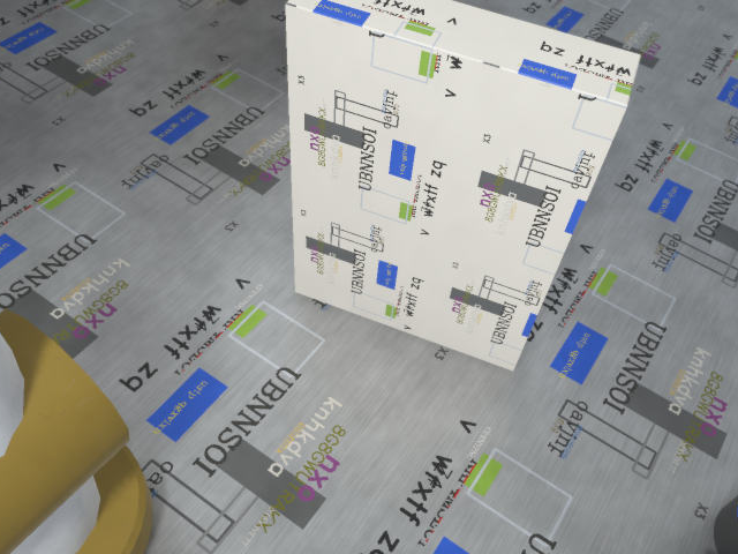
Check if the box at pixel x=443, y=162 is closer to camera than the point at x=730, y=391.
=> Yes.
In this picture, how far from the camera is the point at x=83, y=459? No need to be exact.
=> Approx. 16 inches.
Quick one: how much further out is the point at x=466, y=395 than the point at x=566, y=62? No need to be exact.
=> Approx. 8 inches.
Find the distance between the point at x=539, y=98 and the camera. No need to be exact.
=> Approx. 16 inches.
